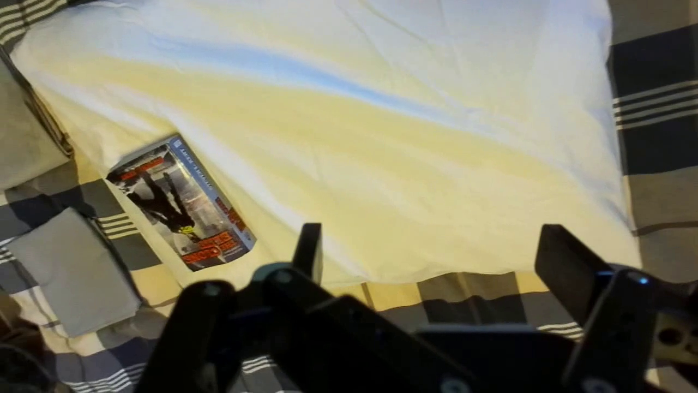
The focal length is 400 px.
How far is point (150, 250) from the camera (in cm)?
64.4
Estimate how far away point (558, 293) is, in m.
0.14
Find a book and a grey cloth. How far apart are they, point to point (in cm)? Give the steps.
Book: pixel (161, 176), depth: about 48.1 cm
Grey cloth: pixel (61, 252), depth: about 68.3 cm
Difference across the image: about 29.1 cm
Depth difference = 68.3 - 48.1 = 20.2 cm
Straight-line distance = sqrt(difference across the image^2 + depth difference^2) = sqrt(29.1^2 + 20.2^2) = 35.4 cm
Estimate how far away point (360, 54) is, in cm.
38.7
